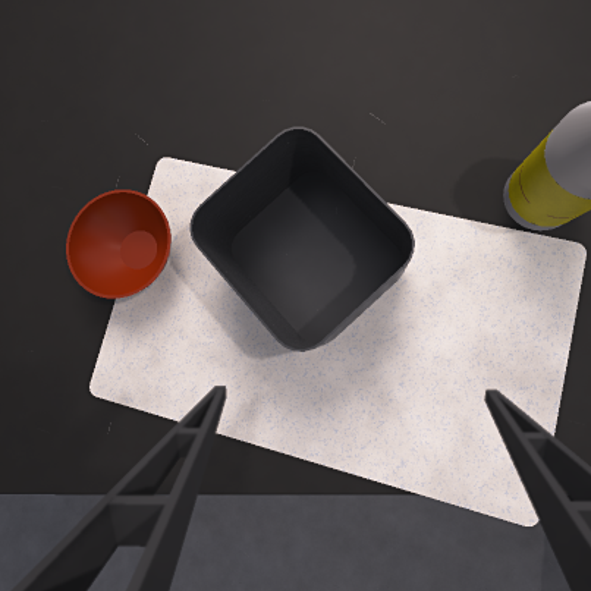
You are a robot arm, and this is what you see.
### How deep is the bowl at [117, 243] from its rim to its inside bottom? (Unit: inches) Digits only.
1.3

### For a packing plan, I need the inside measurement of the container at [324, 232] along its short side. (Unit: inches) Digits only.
4.6

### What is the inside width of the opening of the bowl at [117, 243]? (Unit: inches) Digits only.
3.6

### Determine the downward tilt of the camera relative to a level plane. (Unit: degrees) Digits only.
79

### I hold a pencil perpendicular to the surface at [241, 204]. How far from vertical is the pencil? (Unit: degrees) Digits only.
90

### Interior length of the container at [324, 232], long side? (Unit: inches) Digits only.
5.2

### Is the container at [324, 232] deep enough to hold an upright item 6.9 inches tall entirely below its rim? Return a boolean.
false

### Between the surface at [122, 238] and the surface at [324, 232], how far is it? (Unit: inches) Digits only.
7.7

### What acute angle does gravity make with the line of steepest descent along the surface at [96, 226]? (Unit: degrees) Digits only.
38

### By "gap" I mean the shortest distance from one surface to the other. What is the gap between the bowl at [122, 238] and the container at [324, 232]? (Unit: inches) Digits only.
1.6

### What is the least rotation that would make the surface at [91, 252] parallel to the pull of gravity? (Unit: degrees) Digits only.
40

